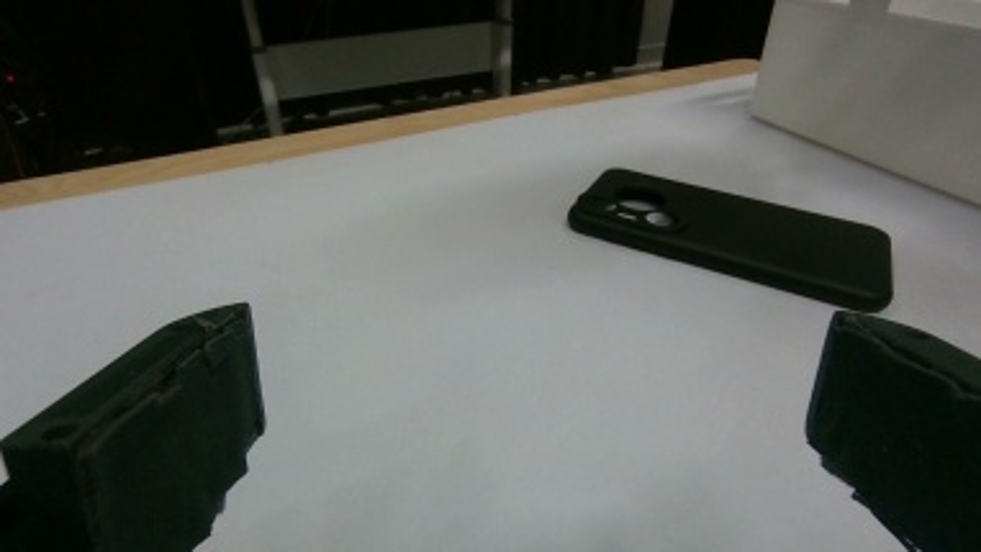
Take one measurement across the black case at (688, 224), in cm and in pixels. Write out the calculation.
Physical span ~ 16.2 cm
Opposite edges: (577, 196), (891, 275)
Apparent span = sqrt((891 - 577)**2 + (275 - 196)**2) = 324 px
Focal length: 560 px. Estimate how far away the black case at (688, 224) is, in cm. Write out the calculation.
Depth = focal length * physical span / apparent span = 560 * 16.2 / 324 = 28.0 cm
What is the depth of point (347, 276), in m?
0.281
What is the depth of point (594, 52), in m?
2.466
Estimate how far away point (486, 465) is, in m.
0.194
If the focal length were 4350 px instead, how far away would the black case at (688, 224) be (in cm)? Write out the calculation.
Depth = focal length * physical span / apparent span = 4350 * 16.2 / 324 = 217.5 cm
